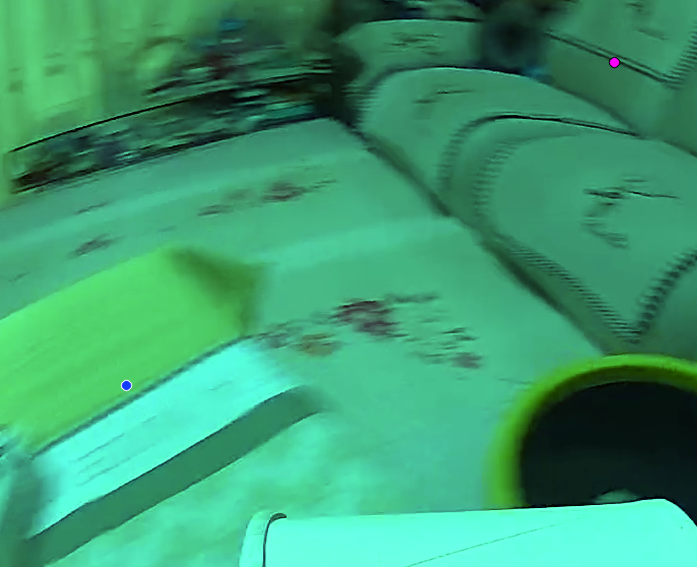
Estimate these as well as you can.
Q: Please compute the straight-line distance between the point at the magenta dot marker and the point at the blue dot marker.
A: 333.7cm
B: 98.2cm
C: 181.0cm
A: C: 181.0cm
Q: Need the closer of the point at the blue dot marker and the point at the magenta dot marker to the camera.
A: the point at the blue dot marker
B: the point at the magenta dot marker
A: A: the point at the blue dot marker
